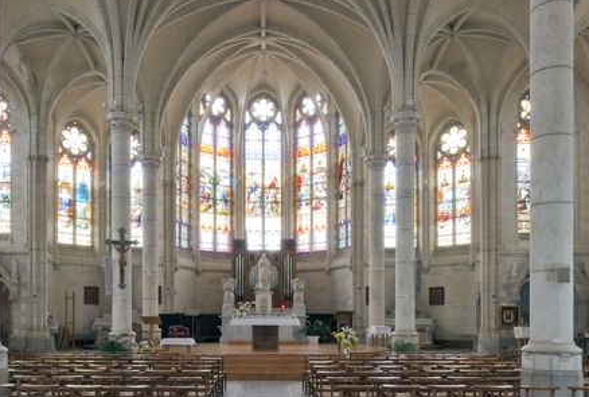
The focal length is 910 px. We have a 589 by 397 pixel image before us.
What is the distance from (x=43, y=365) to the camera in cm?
2086

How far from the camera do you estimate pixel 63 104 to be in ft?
144

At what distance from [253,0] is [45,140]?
38.8 feet

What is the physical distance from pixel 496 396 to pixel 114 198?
18.5m

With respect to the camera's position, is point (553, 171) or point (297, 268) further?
point (297, 268)

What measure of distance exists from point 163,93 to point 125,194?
9942mm

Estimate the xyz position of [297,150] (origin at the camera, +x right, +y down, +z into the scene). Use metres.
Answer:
(0.18, -2.78, 51.88)

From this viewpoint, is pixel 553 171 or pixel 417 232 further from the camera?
pixel 417 232

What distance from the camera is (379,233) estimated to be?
37365mm

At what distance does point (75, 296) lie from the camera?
44.4m

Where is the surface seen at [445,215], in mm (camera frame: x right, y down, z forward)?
(7679, 873, 46516)

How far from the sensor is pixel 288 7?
39.4m

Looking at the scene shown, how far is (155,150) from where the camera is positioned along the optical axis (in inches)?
1550

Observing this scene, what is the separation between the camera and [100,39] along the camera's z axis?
29.9 meters

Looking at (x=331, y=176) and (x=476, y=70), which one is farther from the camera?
(x=331, y=176)

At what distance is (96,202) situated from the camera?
46.3m

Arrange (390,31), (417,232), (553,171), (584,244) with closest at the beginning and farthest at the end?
(553,171), (390,31), (584,244), (417,232)

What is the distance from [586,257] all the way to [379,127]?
34.7ft

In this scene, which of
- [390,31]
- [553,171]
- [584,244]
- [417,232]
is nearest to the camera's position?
[553,171]

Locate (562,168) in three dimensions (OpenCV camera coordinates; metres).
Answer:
(4.66, -0.52, 15.93)

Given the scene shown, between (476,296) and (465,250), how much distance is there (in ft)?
8.13

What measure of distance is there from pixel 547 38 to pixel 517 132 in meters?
27.3

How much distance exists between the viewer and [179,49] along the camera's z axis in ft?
131
